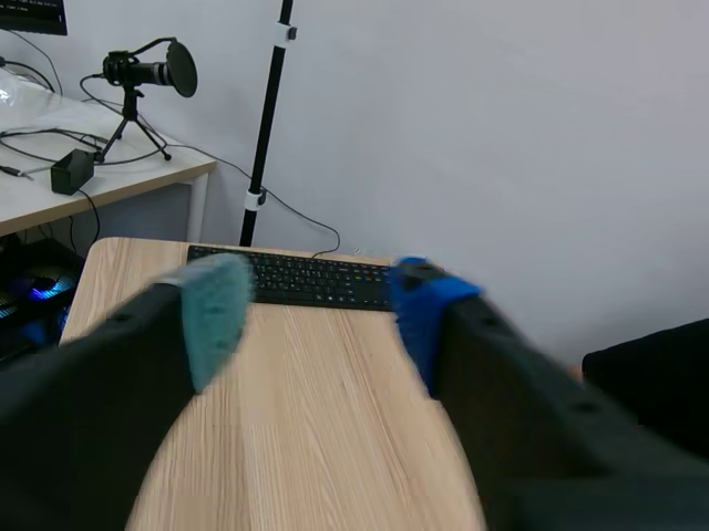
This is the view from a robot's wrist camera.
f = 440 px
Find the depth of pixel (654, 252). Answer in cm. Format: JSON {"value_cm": 71.3}
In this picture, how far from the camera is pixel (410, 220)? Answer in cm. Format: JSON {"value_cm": 86.9}
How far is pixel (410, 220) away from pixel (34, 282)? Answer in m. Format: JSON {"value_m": 0.790}
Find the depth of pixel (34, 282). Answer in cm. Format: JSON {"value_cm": 89.3}
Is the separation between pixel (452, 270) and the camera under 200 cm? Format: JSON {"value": true}
